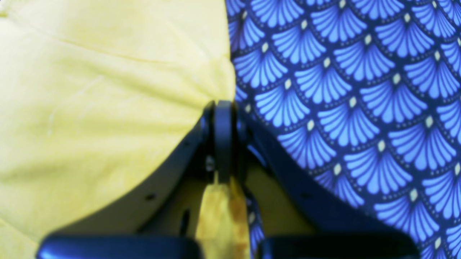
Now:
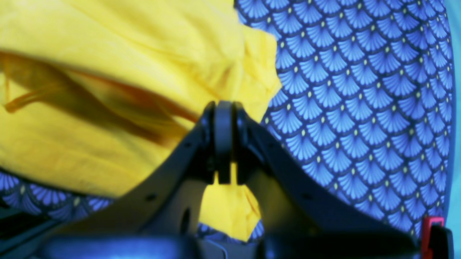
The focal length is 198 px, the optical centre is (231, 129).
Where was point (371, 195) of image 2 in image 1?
out of view
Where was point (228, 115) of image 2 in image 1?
on the gripper
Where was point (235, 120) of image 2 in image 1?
on the gripper
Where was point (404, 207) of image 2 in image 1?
out of view
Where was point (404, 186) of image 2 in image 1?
out of view
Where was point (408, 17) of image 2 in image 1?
out of view
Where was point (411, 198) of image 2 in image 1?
out of view
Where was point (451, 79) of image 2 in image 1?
out of view
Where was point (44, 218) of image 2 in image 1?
out of view
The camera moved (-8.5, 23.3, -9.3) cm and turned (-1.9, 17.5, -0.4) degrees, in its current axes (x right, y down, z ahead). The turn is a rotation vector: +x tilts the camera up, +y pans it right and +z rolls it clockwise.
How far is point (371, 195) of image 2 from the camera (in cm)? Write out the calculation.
Match in image 1: out of view, so can't triangulate
Depth ~ 19.7 cm
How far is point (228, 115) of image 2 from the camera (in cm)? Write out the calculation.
Match in image 1: it moves with the camera, so can't triangulate
Depth ~ 9.6 cm
